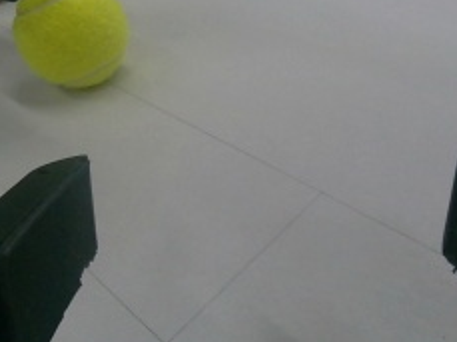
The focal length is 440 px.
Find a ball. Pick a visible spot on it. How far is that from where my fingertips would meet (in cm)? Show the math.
Where the fingertips would meet: at (263, 183), depth ≈ 11.2 cm
Ball: at (68, 23), depth ≈ 23.7 cm
Forward = object depth − fingertip depth = 23.7 − 11.2 = 12.5 cm
Right of the fingertips ≈ -9.7 cm
Down from the fingertips ≈ -8.0 cm
Total distance = √(forward² + right² + down²) = √(12.5² + (-9.7)² + (-8.0)²) = 17.7 cm
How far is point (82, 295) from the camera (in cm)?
16.2
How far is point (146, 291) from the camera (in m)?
0.162
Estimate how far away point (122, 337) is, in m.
0.149
